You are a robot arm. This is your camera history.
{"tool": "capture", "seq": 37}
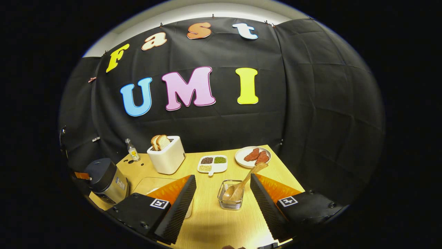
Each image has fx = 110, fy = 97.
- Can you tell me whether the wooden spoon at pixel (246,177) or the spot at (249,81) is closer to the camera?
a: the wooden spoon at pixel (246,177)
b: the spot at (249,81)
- a
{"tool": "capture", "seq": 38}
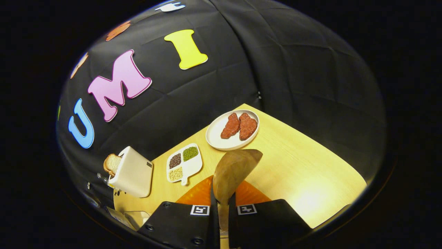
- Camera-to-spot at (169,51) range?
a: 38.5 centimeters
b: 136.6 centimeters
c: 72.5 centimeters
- a
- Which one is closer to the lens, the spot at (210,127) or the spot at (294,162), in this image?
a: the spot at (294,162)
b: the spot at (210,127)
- a
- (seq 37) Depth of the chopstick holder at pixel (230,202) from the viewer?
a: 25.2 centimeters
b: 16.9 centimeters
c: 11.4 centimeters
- a
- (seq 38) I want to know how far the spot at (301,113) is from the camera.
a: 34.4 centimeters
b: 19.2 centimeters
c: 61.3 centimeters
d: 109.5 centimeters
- c
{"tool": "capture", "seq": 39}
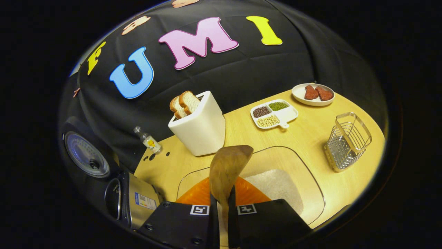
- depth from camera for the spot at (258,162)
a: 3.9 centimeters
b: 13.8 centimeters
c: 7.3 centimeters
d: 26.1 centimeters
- d
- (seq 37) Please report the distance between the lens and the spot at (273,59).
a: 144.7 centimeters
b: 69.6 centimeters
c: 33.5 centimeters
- b
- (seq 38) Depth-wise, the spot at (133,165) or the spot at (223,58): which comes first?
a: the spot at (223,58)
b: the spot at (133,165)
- b
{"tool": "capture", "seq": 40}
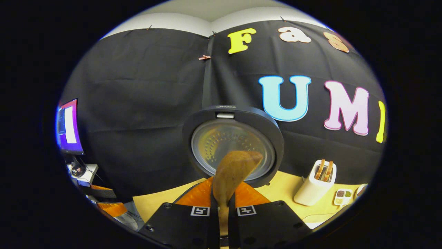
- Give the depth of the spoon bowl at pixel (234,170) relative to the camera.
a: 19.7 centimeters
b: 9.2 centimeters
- b
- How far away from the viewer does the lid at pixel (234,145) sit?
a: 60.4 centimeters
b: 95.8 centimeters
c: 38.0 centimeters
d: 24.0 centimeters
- d
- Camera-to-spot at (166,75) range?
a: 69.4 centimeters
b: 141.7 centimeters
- a
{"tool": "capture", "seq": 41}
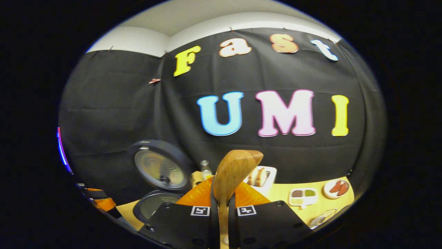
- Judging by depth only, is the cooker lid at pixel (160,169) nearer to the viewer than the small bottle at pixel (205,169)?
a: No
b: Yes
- b
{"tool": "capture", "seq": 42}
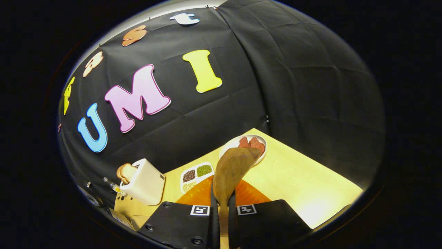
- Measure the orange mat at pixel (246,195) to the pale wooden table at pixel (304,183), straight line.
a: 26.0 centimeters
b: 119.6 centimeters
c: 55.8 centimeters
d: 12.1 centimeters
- a
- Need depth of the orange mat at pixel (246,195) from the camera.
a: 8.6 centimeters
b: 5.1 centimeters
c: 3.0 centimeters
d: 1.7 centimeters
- a
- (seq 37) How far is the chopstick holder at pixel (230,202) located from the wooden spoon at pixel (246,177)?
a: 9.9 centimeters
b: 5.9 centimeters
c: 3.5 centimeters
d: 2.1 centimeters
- a
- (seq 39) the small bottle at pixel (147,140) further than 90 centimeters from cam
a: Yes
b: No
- b
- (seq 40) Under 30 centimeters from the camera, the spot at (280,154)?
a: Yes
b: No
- a
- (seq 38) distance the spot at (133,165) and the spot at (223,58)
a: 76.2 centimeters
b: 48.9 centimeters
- a
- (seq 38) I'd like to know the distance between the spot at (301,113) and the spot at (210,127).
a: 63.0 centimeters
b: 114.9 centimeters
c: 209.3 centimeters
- a
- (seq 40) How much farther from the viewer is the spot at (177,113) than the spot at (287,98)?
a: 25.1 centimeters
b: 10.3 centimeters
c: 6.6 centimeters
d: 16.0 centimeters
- a
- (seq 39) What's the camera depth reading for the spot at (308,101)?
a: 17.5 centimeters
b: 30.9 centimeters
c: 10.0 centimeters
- b
